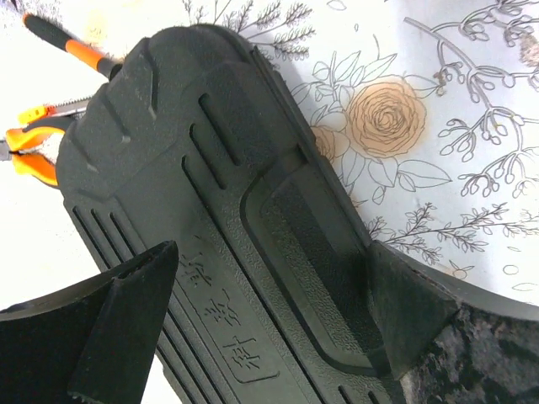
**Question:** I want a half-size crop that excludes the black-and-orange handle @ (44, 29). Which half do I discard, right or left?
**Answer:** Left

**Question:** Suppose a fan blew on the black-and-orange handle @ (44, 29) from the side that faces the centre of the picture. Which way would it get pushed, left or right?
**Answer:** Left

